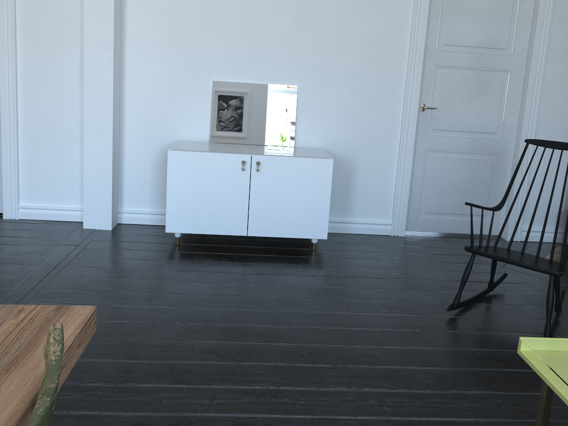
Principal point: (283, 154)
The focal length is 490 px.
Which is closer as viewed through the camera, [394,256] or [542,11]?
[394,256]

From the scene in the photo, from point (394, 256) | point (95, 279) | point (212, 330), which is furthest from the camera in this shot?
point (394, 256)

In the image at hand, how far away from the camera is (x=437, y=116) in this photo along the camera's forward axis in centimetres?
420

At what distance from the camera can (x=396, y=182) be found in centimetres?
418

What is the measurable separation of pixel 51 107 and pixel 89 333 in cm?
326

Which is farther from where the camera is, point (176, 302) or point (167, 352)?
point (176, 302)

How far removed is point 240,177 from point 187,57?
44.4 inches

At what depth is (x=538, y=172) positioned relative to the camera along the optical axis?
14.0ft

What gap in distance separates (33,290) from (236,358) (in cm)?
133

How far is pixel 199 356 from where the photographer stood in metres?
2.25

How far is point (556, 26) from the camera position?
409cm

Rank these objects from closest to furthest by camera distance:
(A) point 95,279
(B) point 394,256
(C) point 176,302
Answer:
(C) point 176,302 < (A) point 95,279 < (B) point 394,256

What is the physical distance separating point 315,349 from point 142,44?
272 cm

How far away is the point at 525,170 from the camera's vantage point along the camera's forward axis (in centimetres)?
424

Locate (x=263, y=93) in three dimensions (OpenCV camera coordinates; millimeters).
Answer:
(-171, -504, 4016)

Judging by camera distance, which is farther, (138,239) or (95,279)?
(138,239)

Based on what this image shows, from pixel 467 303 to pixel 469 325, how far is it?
253mm

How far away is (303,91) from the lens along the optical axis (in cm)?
405

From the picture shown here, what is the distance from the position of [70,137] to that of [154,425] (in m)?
2.78

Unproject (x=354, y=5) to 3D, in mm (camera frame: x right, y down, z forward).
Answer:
(570, -1209, 3965)

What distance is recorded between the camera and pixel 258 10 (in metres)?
3.93

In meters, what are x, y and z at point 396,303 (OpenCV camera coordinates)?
(0.67, 0.89, 2.93)

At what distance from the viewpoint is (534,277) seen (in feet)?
11.5
